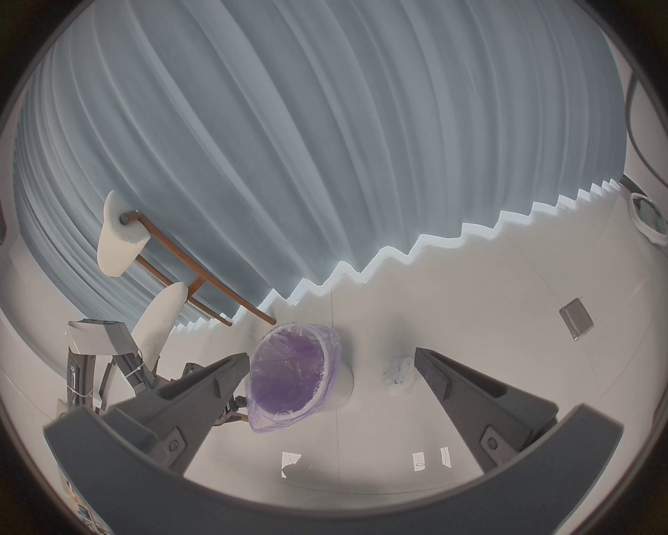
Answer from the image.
Input: Depth-wise, how much farther is the point at 215,331 than the point at 214,213?
Output: 35.8 centimetres.
Input: At what distance from the camera does the point at 329,311 appear?
Output: 71.2 centimetres.
Input: Need depth of the point at 249,313 from the camera.
Output: 87.2 centimetres.
Input: In this picture, how far from the camera is the point at 199,173?
Output: 45.6 centimetres.
Input: Need depth of the point at 189,234 from the camera.
Output: 58.8 centimetres.
